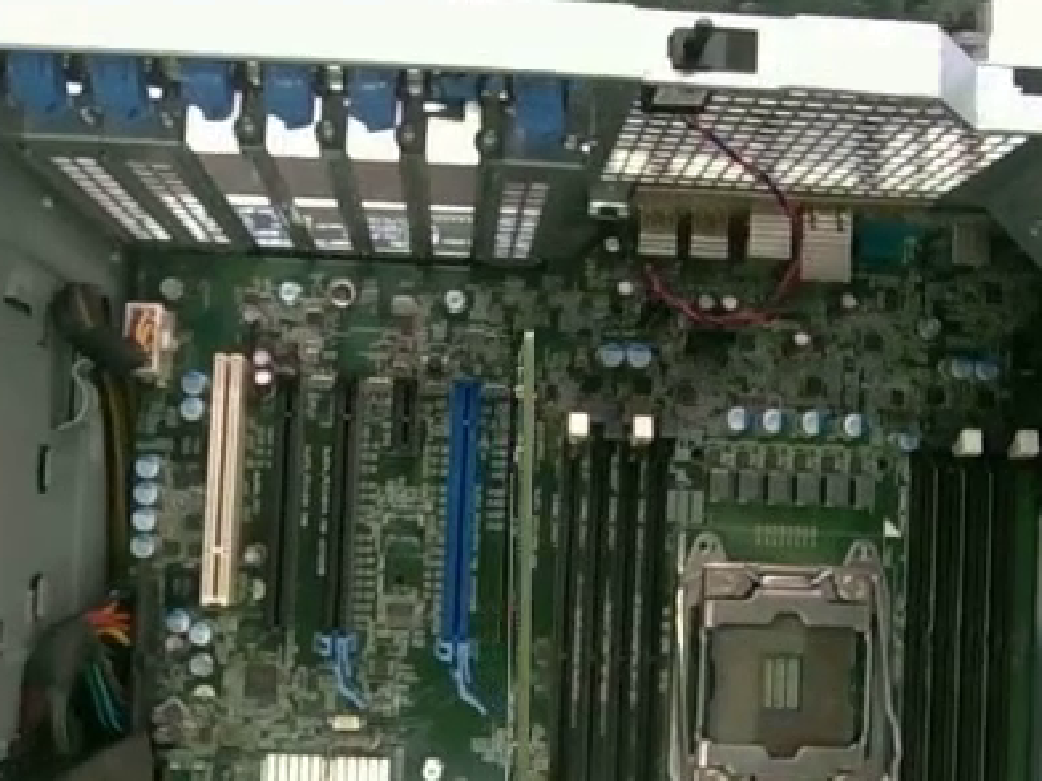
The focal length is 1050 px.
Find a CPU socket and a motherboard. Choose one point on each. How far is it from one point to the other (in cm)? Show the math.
CPU socket: pixel (780, 718), depth: about 36.5 cm
Motherboard: pixel (620, 551), depth: about 36.7 cm
Offset in the image plane: about 8.1 cm
Depth offset = 36.7 - 36.5 = 0.2 cm
Distance = sqrt(offset in the image plane^2 + depth offset^2) = sqrt(8.1^2 + 0.2^2) = 8.1 cm
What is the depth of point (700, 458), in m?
0.371
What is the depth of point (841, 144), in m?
0.295
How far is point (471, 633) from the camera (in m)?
0.368
